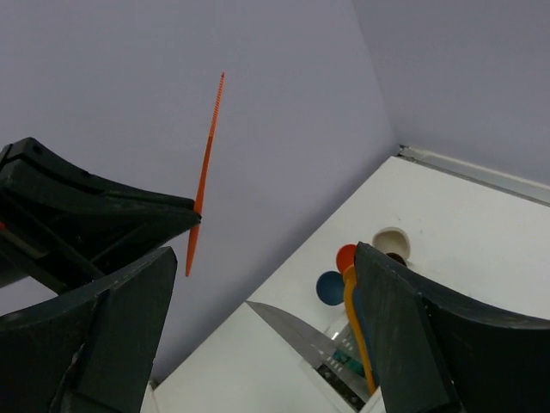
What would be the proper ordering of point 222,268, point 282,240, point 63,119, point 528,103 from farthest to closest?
point 282,240, point 222,268, point 528,103, point 63,119

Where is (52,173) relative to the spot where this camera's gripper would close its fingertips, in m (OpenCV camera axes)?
(-0.138, -0.042, 0.065)

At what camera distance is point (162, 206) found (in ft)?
0.830

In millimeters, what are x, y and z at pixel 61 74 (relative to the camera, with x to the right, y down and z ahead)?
(-268, -167, 418)

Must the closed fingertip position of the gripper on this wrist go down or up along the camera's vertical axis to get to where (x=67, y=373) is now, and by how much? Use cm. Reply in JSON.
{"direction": "down", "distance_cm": 1.7}

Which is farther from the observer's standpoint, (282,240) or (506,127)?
(282,240)

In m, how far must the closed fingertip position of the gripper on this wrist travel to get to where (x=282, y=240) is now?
0.574

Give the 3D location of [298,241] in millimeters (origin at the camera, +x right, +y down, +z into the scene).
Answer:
(47, 70, 741)

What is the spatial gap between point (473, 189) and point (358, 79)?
29.6 centimetres

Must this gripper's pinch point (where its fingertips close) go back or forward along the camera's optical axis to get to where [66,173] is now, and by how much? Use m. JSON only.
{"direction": "forward", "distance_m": 0.073}

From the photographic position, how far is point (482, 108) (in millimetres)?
546

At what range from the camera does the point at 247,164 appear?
0.606 meters

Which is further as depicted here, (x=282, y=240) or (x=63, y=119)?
(x=282, y=240)

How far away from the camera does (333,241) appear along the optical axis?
0.674 m

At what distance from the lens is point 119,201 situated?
0.237 meters

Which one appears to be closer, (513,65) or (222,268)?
(513,65)

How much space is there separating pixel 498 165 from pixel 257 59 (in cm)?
46.5

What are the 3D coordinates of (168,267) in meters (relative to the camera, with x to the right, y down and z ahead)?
(-0.045, 0.024, 0.141)

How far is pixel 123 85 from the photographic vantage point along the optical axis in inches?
18.02

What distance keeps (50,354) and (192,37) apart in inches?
19.62

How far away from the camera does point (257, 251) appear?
0.698m

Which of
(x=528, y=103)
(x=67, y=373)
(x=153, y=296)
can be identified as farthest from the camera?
(x=528, y=103)

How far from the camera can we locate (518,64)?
45.1 cm

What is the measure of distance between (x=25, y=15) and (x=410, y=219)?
2.070 ft

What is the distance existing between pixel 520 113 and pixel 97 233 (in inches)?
22.73

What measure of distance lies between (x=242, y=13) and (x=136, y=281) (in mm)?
501

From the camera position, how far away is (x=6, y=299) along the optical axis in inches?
19.27
